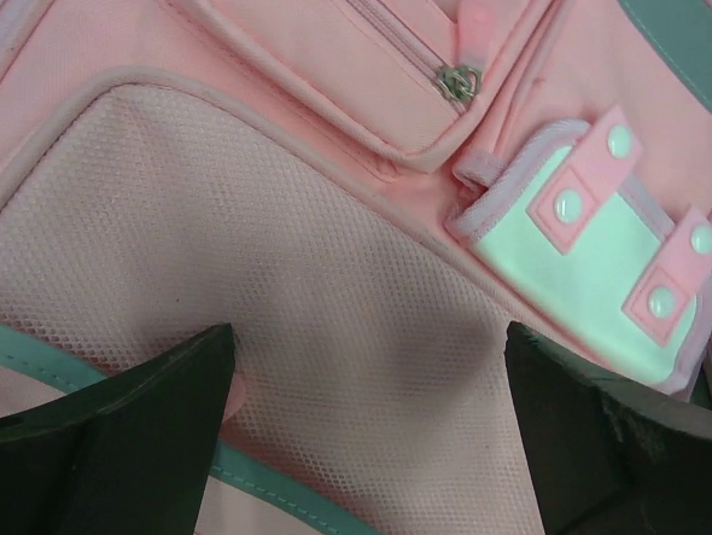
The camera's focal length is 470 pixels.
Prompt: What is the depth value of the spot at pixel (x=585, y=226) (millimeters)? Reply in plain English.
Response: The depth is 172 mm.

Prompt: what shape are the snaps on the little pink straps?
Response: Round

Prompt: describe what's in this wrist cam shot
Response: A close-up of pink fabric that looks like a bag, with a mesh panel, a zipped section, teal trim and a mint patch with snapped pink straps, between two dark gripper fingers.

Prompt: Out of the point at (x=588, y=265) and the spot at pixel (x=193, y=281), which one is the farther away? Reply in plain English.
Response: The point at (x=588, y=265), I'd say.

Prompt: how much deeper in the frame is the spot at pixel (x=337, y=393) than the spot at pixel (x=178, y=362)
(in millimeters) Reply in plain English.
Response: Around 38 mm deeper.

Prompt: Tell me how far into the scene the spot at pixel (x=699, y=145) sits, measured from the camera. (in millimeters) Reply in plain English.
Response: Around 212 mm.

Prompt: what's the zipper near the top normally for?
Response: Opening and closing a compartment

